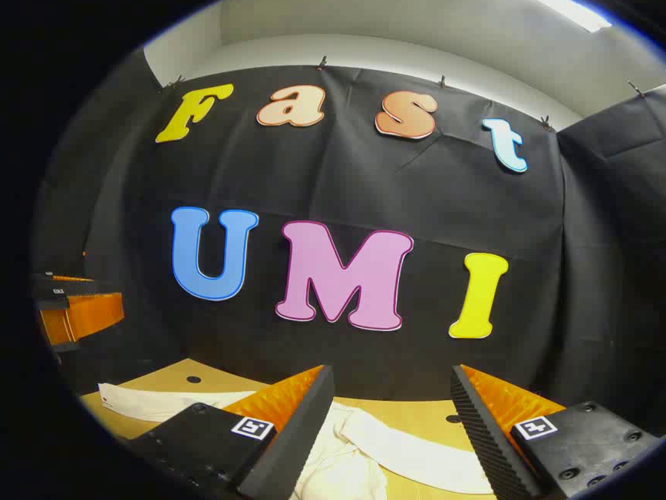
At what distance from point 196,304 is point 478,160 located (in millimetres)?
1091

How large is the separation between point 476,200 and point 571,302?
0.56 metres

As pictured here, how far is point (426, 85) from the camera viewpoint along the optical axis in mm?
724

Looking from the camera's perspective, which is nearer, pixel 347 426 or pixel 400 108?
pixel 347 426

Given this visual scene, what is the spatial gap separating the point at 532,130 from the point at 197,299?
151.5 cm

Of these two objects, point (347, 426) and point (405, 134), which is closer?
point (347, 426)

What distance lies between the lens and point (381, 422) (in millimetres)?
519

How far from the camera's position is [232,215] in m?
0.69

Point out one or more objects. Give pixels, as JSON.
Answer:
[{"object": "sleeve", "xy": [412, 455]}]

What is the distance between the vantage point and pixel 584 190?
23.27 inches

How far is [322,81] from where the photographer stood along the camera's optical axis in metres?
0.76

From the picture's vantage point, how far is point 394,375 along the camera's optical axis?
26.01 inches

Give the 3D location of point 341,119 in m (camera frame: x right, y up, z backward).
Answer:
(0.003, 0.481, -0.702)

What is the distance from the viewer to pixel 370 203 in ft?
2.18

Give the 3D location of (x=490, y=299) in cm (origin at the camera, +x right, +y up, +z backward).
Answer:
(47.8, -17.5, -62.6)

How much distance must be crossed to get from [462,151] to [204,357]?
1.21 metres

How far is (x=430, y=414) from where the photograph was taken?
1.864ft
